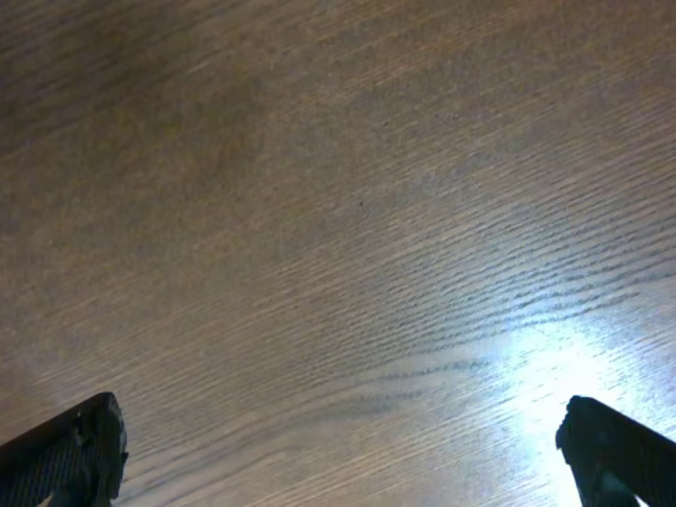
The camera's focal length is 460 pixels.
From the viewpoint of this photo, the surface at column 268, row 295 is 7.9 inches away.
Of the surface at column 0, row 120 and the surface at column 306, row 454, the camera is closer to the surface at column 0, row 120.
The camera sees the surface at column 226, row 100 at a depth of 7.2 inches.
The surface at column 211, row 244 and the surface at column 0, row 120 sit about 3.7 inches from each other.
The z-distance from the camera to the surface at column 551, row 417 is 8.7 inches.
A straight line from the surface at column 226, row 100 to the surface at column 551, row 417 would be 8.2 inches long.
The camera sees the surface at column 211, row 244 at a depth of 7.6 inches.
